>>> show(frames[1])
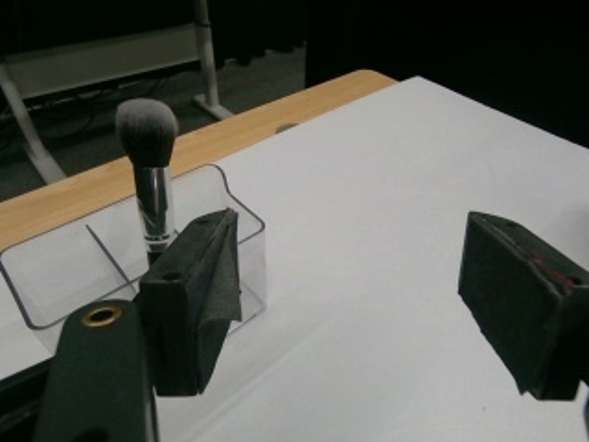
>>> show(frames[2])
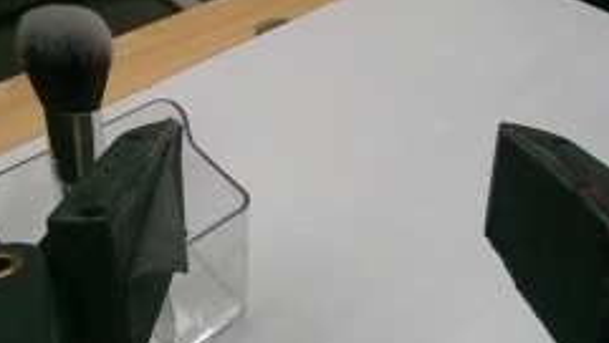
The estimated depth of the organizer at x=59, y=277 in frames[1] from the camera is 231 millimeters.
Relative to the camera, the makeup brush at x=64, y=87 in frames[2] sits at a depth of 180 millimeters.
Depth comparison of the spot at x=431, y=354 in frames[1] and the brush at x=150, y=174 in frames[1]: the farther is the spot at x=431, y=354 in frames[1].
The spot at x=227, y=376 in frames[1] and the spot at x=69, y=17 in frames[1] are 1669 millimeters apart.
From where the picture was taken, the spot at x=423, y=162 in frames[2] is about 365 millimeters away.
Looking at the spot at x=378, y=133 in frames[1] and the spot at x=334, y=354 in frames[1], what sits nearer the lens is the spot at x=334, y=354 in frames[1].
